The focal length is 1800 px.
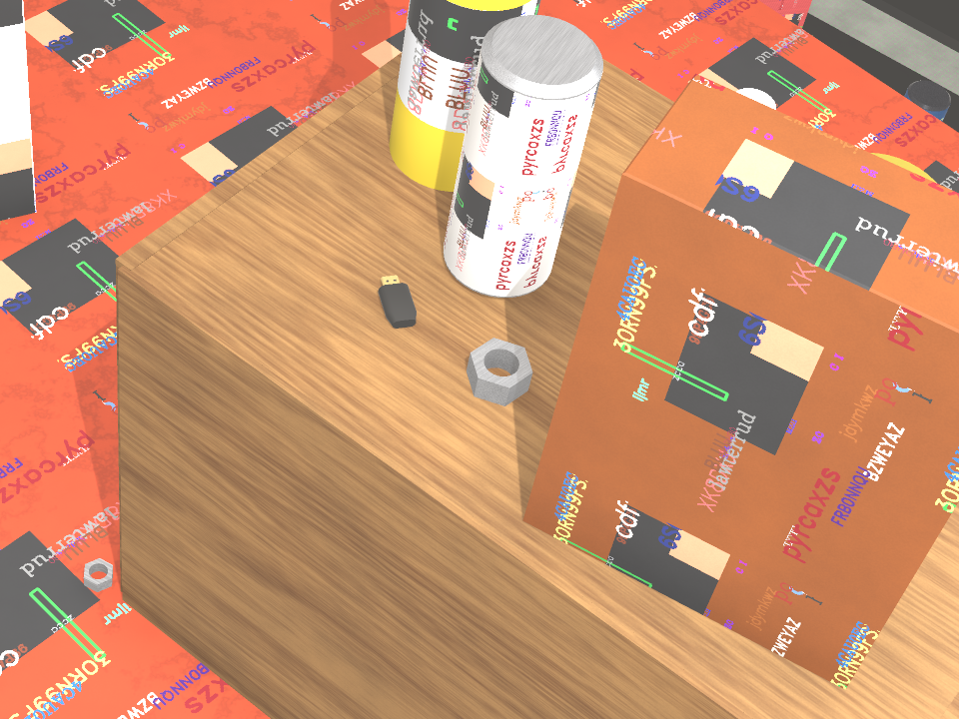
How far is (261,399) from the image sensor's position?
0.816m

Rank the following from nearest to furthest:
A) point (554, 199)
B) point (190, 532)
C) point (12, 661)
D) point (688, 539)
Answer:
point (688, 539) < point (554, 199) < point (190, 532) < point (12, 661)

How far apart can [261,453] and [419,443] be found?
0.094 m

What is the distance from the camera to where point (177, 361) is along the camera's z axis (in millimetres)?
844

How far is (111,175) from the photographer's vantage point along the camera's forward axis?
126.2 centimetres

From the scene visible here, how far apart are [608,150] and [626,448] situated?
0.265 metres

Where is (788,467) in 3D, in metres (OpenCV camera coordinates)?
(0.115, 0.040, 0.668)

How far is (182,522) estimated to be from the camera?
0.938 m

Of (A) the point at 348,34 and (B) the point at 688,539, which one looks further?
(A) the point at 348,34

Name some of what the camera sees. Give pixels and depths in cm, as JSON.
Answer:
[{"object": "nut", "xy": [95, 567], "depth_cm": 105.2}, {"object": "box", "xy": [763, 380], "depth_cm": 64.4}]

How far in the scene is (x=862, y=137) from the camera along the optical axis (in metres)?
1.404

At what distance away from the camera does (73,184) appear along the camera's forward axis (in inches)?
49.25

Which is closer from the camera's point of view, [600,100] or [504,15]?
[504,15]

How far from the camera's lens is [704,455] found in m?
0.686

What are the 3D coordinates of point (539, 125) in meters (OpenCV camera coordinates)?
(0.026, -0.099, 0.762)

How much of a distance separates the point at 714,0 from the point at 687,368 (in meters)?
0.890

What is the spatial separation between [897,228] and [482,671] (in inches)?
12.64

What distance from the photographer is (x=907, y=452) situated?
0.633 m
